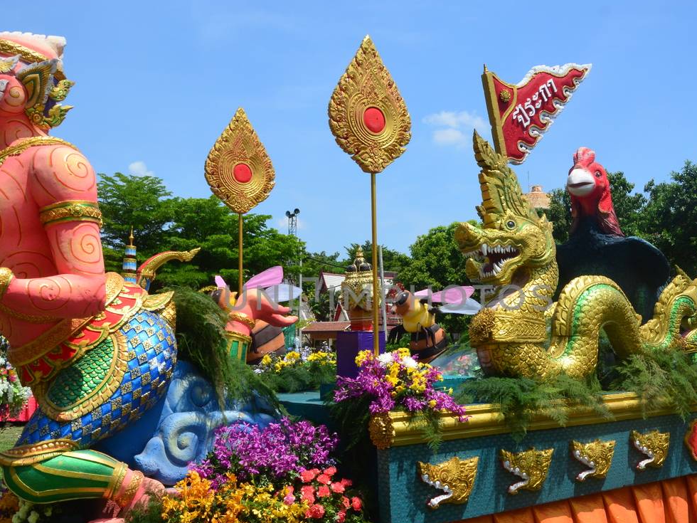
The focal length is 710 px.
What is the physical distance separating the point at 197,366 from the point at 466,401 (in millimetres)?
1667

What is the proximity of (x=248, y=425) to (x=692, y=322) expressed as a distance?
435cm

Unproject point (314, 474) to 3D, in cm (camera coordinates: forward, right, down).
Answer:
(396, -19, 119)

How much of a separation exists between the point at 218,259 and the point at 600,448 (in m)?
22.2

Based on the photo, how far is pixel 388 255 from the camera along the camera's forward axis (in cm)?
3612

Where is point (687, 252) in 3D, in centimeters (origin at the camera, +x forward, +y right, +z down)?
(2105, 1022, -26)

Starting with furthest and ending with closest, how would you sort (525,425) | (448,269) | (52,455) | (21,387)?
(448,269)
(21,387)
(525,425)
(52,455)

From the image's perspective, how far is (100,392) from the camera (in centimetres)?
372

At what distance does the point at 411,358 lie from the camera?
4194 millimetres

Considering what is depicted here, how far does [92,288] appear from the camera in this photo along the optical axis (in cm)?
361

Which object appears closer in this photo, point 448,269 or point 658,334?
point 658,334

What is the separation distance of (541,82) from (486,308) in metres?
1.86

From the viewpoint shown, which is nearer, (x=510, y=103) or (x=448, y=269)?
(x=510, y=103)

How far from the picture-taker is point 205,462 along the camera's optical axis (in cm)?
402

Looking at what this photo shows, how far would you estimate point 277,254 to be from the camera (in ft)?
86.9

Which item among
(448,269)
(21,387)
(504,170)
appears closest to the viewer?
(504,170)

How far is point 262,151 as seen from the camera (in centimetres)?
693

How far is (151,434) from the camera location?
13.1 feet

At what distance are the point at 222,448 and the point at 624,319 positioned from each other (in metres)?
3.15

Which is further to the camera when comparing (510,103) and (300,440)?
(510,103)

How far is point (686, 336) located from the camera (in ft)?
20.7

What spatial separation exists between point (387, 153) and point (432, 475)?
217 cm

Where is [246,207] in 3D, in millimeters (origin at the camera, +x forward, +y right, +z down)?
(6853, -960, -507)
